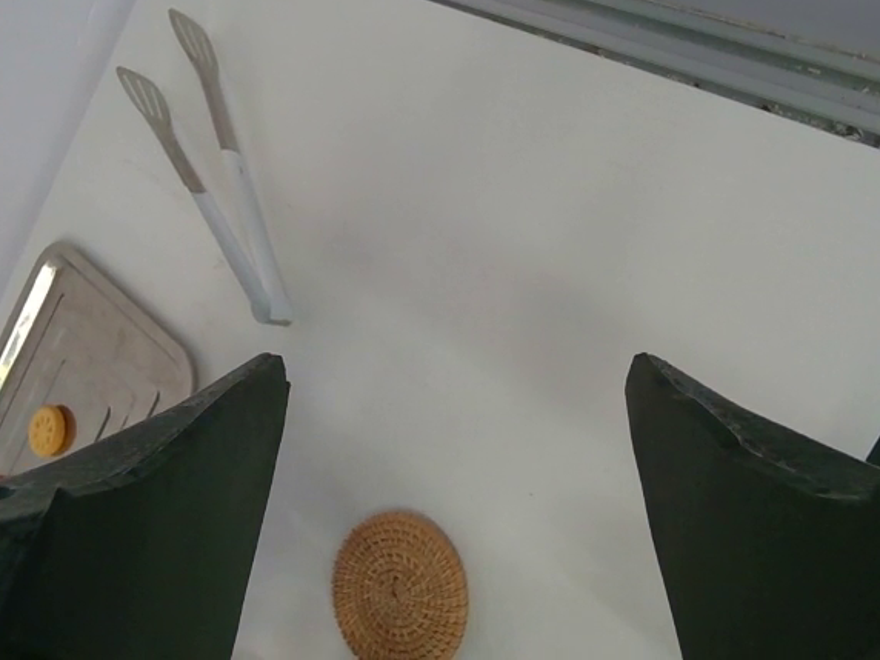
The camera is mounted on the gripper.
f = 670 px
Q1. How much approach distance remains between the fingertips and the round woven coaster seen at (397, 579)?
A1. About 38 millimeters, forward only.

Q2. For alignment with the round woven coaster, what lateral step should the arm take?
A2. 40 millimeters to the left, approximately.

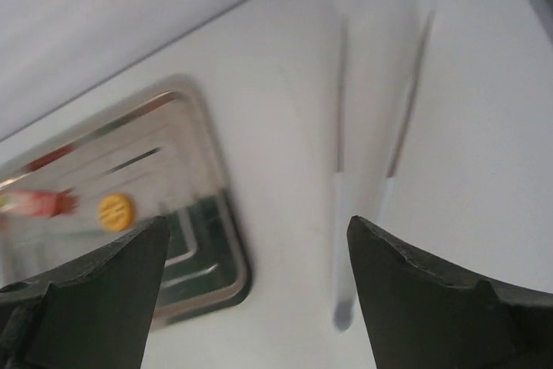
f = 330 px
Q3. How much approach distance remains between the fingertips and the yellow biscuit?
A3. About 145 millimeters, forward only.

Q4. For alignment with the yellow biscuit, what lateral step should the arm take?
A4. 171 millimeters to the left, approximately.

